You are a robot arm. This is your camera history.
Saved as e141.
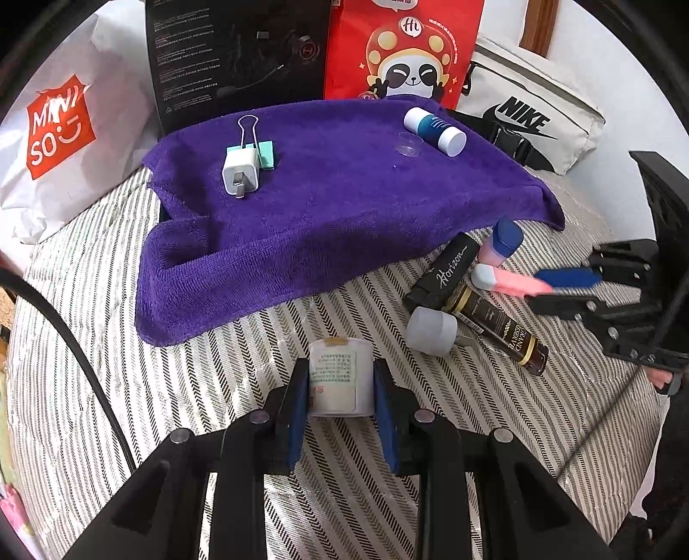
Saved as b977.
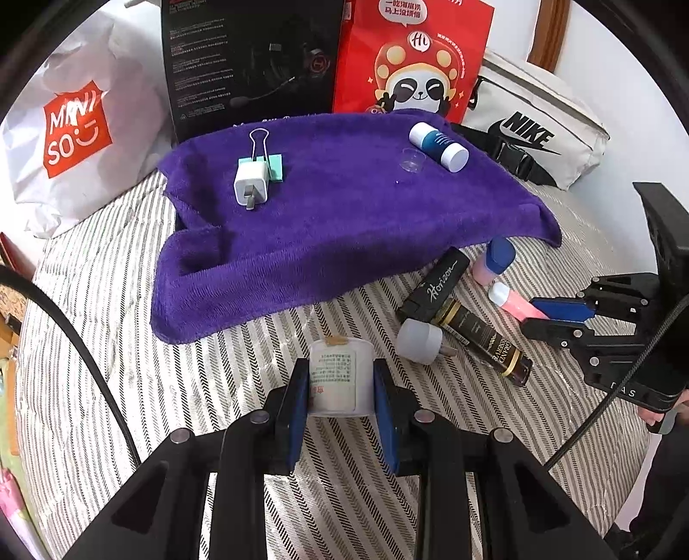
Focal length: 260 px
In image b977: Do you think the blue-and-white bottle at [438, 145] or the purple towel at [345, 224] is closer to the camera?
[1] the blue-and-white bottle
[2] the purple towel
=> 2
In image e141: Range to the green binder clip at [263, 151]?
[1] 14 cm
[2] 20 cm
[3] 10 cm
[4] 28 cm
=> 2
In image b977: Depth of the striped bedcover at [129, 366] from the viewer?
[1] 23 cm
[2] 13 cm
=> 2
